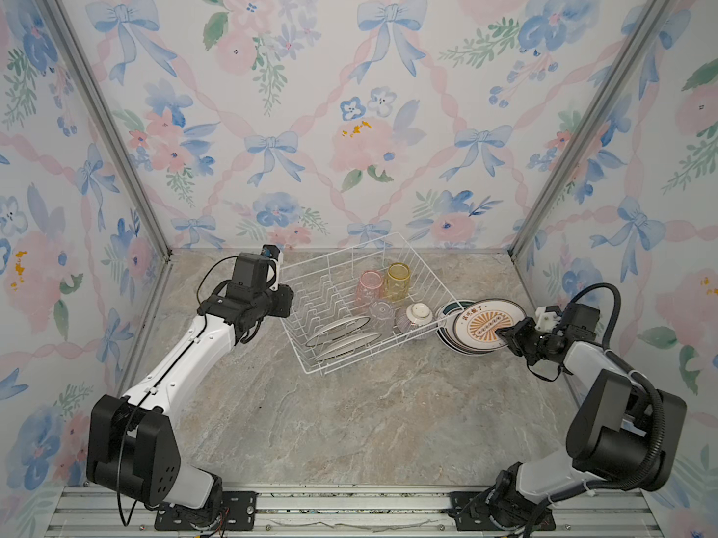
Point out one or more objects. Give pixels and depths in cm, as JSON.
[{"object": "pink glass cup", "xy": [369, 294], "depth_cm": 103.2}, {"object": "clear glass cup", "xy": [378, 319], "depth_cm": 93.2}]
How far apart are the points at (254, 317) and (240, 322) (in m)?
0.045
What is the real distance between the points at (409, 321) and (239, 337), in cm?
52.7
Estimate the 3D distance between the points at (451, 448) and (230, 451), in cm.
50.5
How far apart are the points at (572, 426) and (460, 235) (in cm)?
81.2
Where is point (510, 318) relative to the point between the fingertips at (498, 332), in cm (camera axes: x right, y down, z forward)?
3.5, -3.5, 0.9
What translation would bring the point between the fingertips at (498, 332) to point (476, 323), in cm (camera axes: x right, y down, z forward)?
-3.5, -1.7, 4.6
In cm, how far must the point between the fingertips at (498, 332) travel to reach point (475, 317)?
8.0
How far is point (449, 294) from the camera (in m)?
0.974
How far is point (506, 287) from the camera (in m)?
1.136
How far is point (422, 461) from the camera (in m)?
0.821
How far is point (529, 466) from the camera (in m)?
0.658
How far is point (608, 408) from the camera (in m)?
0.468
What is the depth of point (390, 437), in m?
0.854
